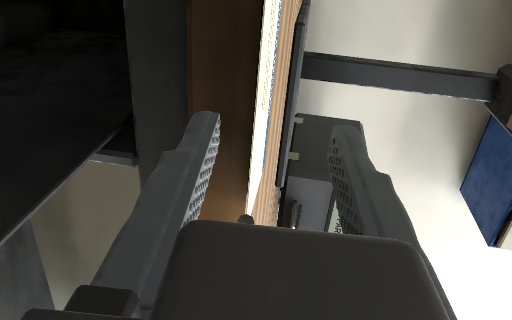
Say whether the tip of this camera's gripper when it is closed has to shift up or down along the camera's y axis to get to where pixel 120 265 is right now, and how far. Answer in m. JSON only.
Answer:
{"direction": "down", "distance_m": 0.033}

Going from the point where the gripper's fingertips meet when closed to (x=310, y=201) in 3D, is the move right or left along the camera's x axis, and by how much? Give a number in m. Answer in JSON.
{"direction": "right", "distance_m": 0.080}

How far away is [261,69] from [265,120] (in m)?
0.061

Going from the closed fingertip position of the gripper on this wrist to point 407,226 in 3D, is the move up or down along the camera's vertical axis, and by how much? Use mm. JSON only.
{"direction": "down", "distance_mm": 28}

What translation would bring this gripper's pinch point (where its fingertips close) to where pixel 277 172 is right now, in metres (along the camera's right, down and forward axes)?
(0.021, 0.027, 0.359)

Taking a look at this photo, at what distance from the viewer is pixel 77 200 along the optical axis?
45.42 inches

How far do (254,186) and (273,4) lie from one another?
0.095m

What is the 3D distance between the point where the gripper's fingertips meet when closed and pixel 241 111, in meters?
0.041

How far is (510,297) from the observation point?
1.087 meters

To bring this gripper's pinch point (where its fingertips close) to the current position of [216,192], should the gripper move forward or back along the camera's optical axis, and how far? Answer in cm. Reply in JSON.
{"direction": "forward", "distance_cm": 6.4}

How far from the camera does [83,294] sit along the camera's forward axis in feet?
0.243

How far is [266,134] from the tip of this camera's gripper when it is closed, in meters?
0.083

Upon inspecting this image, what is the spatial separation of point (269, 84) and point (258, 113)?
0.042 meters

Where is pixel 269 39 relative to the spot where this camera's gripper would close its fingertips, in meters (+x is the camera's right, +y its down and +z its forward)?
(-0.002, -0.046, 0.017)

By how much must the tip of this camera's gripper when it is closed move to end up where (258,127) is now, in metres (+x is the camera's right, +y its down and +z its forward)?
(-0.007, -0.006, 0.025)

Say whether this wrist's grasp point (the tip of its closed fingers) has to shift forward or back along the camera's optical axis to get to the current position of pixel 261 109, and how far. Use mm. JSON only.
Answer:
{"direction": "forward", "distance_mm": 27}

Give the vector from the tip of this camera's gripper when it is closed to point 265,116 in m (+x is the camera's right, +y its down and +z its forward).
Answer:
(-0.002, -0.015, 0.056)

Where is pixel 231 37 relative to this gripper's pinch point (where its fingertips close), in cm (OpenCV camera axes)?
(-1.9, -4.7, 1.7)

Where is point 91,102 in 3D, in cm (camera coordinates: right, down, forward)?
(-12.6, -4.4, 30.3)

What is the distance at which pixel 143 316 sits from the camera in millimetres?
78
